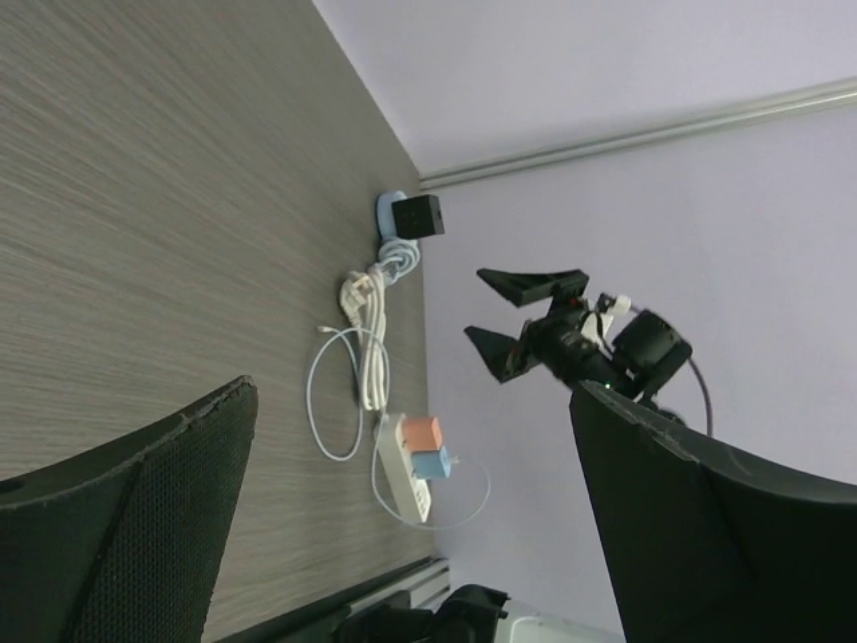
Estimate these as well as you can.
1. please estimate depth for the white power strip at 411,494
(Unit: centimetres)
It's roughly 70.6 cm from the lens.
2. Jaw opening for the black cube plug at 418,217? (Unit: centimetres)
My estimate is 7.0 cm.
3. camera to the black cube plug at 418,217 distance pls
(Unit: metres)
Roughly 0.774 m.
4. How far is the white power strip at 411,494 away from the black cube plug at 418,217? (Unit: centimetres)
Estimated: 39.2 cm.
